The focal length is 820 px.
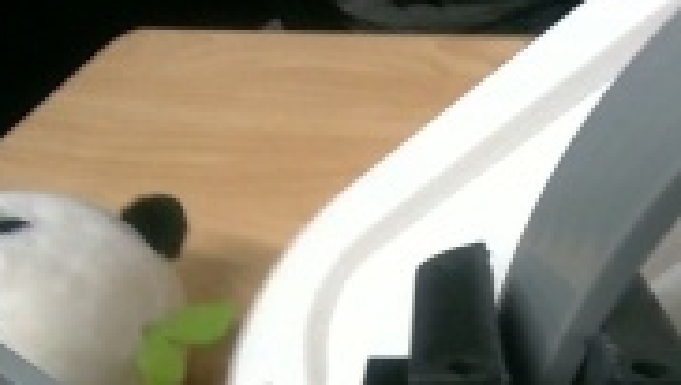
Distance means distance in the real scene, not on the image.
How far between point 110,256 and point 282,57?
0.259 metres

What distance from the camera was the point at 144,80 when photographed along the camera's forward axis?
59.8cm

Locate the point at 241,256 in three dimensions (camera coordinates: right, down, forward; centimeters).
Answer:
(-4.5, 3.1, 39.3)

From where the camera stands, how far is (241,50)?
1.845 feet

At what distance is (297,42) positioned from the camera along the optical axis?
1.761 ft

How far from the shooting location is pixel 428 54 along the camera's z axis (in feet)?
1.497

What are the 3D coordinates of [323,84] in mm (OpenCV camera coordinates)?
(-8, -61, 480)

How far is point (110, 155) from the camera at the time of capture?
532 millimetres

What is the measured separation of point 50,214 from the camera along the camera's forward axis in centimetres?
29.9

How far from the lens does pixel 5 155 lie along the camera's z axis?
1.977 feet

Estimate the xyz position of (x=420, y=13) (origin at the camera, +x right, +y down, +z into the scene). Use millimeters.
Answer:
(169, -359, 1680)

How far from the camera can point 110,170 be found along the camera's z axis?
20.38 inches

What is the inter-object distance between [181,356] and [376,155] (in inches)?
6.07

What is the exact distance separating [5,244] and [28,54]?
0.828 m

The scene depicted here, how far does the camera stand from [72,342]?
0.273 meters
